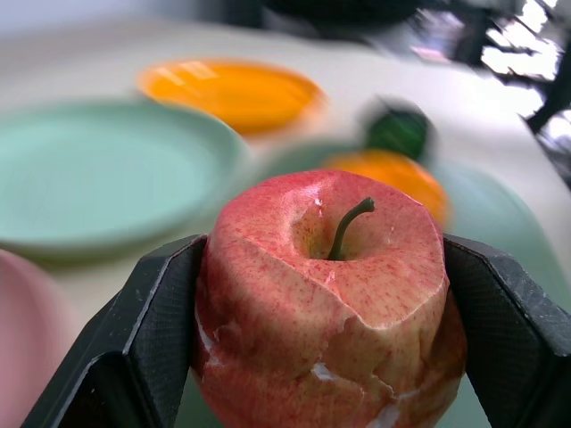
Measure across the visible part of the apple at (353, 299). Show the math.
Real size: about 5.9 cm
Edges: (196, 299), (452, 299)
Size in pixels = 452 - 196 = 256 px
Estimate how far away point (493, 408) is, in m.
0.068
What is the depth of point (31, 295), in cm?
13.7
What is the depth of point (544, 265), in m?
0.214
